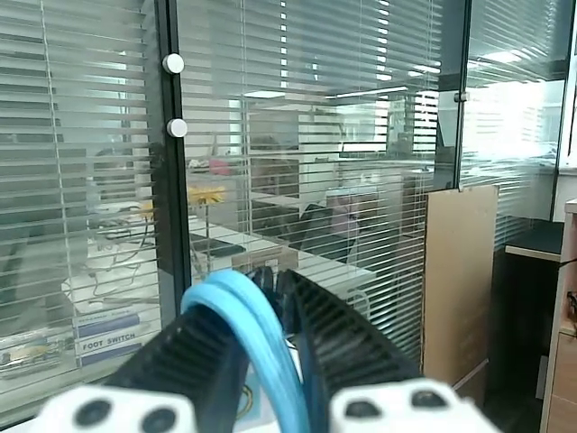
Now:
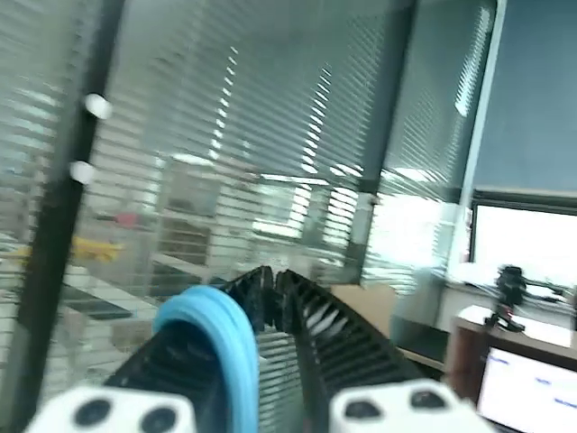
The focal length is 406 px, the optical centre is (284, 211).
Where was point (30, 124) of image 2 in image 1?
[117, 94]
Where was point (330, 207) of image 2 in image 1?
[416, 113]
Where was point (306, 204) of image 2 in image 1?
[389, 115]
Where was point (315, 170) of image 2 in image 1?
[389, 77]
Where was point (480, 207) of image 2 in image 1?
out of view
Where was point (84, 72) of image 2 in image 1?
[153, 33]
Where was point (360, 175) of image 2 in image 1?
[439, 71]
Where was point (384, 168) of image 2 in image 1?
[470, 58]
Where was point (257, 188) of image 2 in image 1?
[334, 109]
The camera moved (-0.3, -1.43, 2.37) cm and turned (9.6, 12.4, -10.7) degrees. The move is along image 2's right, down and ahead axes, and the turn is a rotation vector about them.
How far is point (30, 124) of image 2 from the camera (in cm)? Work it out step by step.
Match in image 1: (117, 94)
Lens distortion: small
Without the rotation = (117, 94) rotated by (-9.6, -12.4, 10.7) degrees = (34, 117)
Disparity in y = 117 - 124 = -7 px, too small to triangulate
Depth ≈ 53.6 cm
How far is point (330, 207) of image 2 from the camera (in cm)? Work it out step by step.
Match in image 1: (416, 113)
Lens distortion: small
Without the rotation = (416, 113) rotated by (-9.6, -12.4, 10.7) degrees = (331, 202)
Disparity in y = 202 - 207 = -5 px, too small to triangulate
Depth ≈ 107.9 cm
